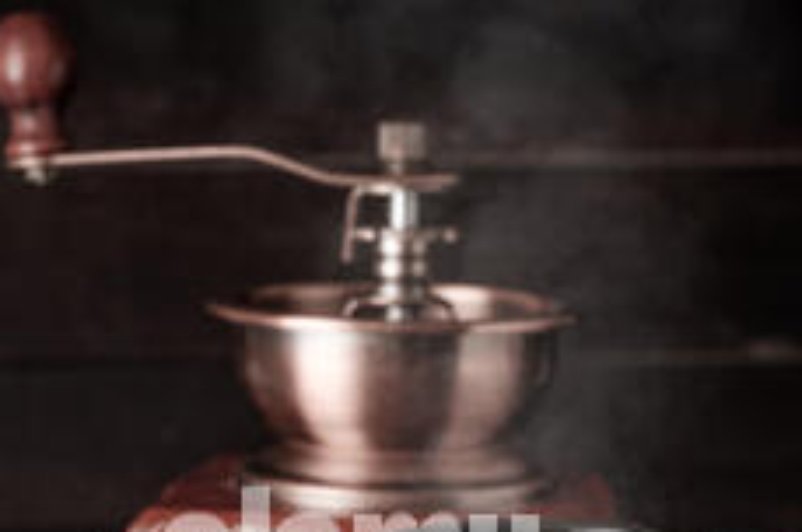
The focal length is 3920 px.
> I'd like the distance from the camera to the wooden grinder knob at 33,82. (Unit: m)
1.073 m
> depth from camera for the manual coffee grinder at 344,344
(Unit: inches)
41.0 in
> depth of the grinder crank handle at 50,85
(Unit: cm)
107.3 cm
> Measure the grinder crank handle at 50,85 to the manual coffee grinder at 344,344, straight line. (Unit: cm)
11.3 cm
